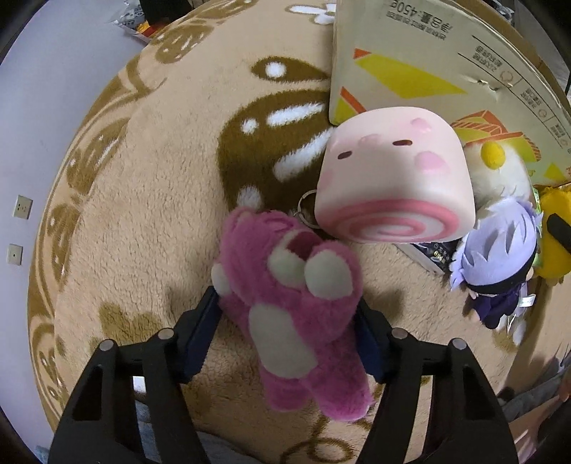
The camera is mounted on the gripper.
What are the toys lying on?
A tan and brown patterned fabric
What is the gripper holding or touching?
Its black jaws are around a fuzzy pink and white plush toy.
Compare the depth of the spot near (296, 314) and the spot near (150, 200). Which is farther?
spot near (150, 200)
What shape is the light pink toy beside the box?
It is a rounded, chunky cylinder-like shape.
